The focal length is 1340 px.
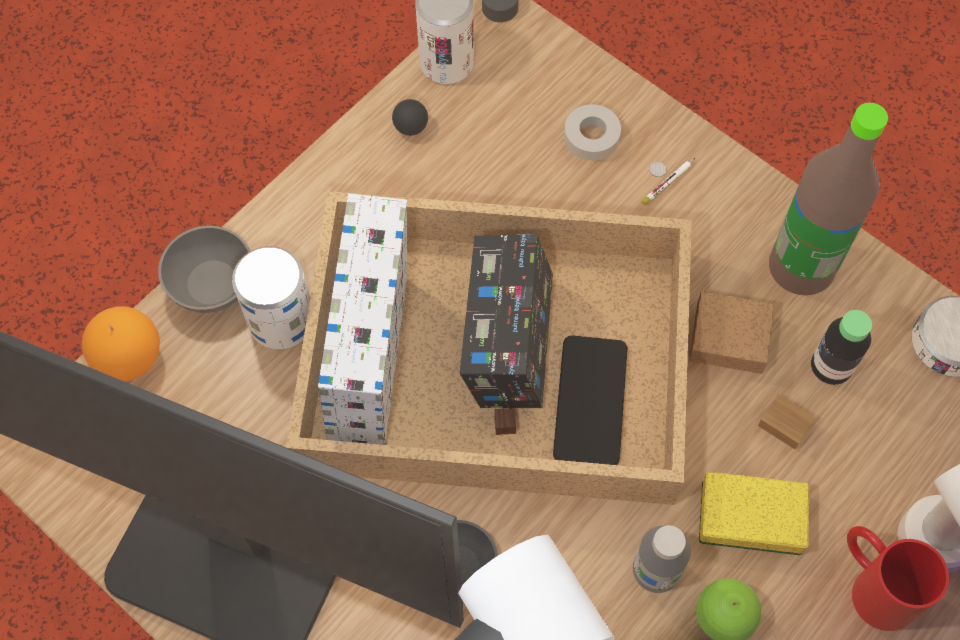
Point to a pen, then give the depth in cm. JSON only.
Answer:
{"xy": [667, 182], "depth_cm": 155.5}

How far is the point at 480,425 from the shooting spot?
1.433 m

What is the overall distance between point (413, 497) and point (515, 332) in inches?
8.12

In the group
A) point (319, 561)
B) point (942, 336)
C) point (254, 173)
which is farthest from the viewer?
point (254, 173)

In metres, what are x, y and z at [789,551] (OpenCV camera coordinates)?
(0.316, 0.236, 1.366)

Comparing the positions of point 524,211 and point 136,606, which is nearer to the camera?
point 136,606

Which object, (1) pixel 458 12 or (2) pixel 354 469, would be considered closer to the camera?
(2) pixel 354 469

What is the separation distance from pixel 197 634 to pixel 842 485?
2.240 feet

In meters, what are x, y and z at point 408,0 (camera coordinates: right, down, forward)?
(-0.134, -0.598, 2.503)

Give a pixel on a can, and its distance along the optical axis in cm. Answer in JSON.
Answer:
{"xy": [445, 39], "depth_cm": 153.8}

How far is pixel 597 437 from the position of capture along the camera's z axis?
1.418m

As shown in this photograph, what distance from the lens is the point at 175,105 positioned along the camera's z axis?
2406 mm

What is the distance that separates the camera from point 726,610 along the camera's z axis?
129.3 centimetres

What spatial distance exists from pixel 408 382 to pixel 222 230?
0.271m

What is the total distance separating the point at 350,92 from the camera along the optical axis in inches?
95.13

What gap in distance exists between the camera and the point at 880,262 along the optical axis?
4.980ft

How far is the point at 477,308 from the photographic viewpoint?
1.390 meters

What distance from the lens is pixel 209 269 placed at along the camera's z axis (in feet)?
4.964

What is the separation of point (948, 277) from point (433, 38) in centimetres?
113.2
